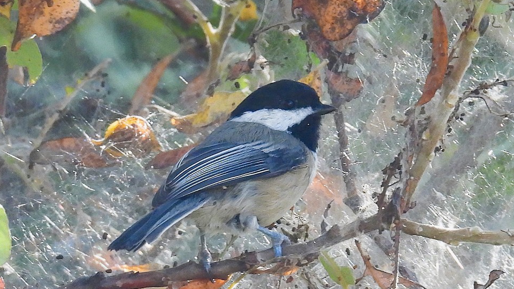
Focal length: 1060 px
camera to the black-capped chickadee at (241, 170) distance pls 52.2 centimeters
